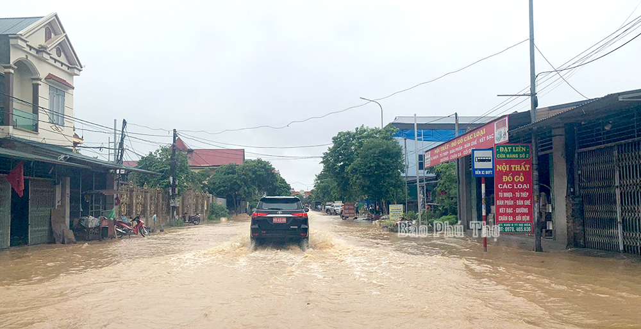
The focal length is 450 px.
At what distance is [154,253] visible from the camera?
13.4 meters

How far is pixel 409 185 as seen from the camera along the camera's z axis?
37312 millimetres

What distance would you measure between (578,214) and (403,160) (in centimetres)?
1927

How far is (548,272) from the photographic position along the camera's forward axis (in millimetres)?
8992

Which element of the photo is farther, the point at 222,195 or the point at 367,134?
the point at 222,195

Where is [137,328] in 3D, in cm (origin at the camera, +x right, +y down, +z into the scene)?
(-219, 196, 540)

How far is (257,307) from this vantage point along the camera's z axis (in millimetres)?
6391

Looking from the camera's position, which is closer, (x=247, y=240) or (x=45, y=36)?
(x=247, y=240)

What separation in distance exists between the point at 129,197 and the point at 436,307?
21.1 metres

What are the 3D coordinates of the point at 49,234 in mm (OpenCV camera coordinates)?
(-9636, 2486, 16078)

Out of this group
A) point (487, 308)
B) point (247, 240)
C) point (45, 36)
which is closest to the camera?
point (487, 308)

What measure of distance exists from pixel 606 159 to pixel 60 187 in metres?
17.6

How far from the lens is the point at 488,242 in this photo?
1519 centimetres

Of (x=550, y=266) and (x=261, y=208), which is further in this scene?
(x=261, y=208)

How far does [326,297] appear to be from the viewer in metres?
7.05

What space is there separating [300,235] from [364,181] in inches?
709

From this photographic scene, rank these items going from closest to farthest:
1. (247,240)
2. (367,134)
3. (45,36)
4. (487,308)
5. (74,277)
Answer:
(487,308) < (74,277) < (247,240) < (45,36) < (367,134)

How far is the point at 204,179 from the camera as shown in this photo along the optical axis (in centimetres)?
5066

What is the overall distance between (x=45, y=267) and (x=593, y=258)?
42.0 feet

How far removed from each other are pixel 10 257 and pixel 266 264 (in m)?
7.29

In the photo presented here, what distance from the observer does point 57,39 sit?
63.0ft

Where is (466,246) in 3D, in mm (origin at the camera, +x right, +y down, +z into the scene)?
(4642, 2612, 14383)

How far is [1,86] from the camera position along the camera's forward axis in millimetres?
16641
